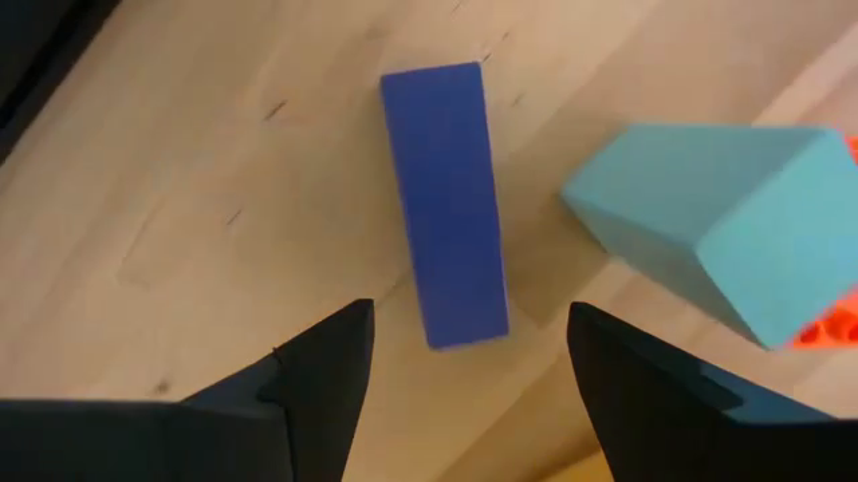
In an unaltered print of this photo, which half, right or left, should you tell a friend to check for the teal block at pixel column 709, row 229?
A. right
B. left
A

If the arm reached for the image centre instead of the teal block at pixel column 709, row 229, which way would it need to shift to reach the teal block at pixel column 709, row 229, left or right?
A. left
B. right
B

